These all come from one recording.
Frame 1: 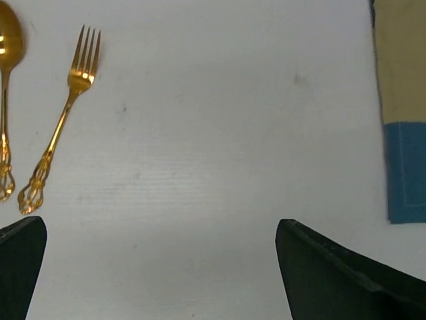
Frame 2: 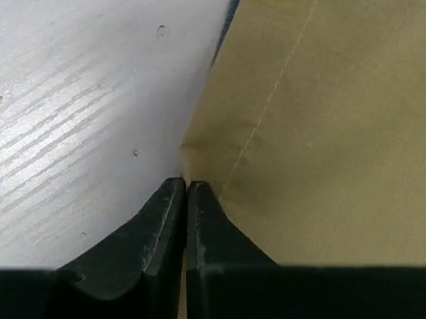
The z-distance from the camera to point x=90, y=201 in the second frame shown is 14.2 centimetres.
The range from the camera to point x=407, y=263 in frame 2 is 15.8 centimetres.
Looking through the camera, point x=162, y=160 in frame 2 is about 14.2 centimetres away.
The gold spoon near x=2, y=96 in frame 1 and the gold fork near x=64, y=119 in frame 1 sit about 7.0 centimetres from each other.
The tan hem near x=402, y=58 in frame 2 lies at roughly 14.3 centimetres from the camera.
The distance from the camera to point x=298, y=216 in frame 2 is 15.0 centimetres.
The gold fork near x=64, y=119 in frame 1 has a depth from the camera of 40.0 centimetres.
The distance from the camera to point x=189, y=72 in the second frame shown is 13.9 centimetres.
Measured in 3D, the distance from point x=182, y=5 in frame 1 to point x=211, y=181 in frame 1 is 19.4 centimetres.
